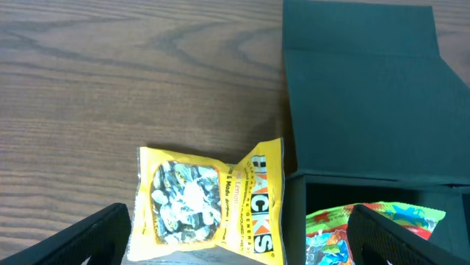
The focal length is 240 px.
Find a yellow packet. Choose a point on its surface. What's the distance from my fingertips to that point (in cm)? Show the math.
Where the fingertips would meet: at (234, 217), depth ≈ 9.5 cm
Yellow packet: at (209, 202), depth ≈ 22.7 cm
Forward = object depth − fingertip depth = 22.7 − 9.5 = 13.2 cm
Right of the fingertips ≈ -2.5 cm
Down from the fingertips ≈ 3.2 cm
Distance = √(forward² + right² + down²) = √(13.2² + (-2.5)² + 3.2²) = 13.8 cm
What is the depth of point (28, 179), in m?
0.27
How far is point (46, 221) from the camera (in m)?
0.26
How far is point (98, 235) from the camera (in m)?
0.07
